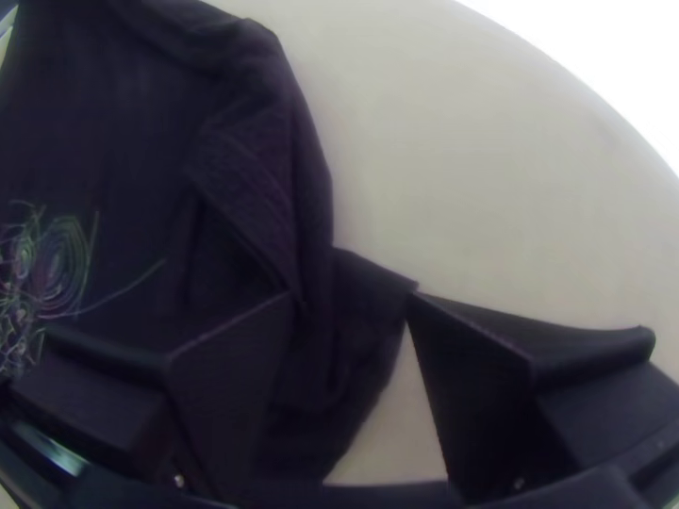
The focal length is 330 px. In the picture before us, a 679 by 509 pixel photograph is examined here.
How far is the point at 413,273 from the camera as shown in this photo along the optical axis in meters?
0.152

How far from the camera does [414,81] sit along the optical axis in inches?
7.06

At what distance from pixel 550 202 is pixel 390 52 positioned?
5.62 inches

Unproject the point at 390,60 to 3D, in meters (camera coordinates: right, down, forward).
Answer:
(0.033, -0.127, 0.184)

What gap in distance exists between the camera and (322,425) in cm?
12.3

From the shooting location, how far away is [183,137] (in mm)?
154

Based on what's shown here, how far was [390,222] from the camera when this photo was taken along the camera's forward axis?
0.518 ft

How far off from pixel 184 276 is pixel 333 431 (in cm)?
9.2

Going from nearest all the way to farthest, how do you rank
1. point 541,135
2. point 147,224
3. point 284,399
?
1. point 284,399
2. point 147,224
3. point 541,135

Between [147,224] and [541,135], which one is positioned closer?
[147,224]

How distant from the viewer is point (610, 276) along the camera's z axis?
0.486ft

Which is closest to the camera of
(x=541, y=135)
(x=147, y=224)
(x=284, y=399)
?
(x=284, y=399)

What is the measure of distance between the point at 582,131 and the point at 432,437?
221 mm

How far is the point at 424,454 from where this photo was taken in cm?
13.1

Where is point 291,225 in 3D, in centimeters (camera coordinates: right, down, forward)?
(-2.0, -1.2, 13.3)

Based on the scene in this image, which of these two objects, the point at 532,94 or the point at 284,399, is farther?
the point at 532,94

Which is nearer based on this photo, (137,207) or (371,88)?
(137,207)

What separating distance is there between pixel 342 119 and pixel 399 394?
147 mm

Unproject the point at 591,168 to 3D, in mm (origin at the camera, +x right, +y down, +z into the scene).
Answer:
(171, -53, 165)

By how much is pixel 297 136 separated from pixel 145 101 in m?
0.111

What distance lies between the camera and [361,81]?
0.587ft

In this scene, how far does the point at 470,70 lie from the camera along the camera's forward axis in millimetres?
183
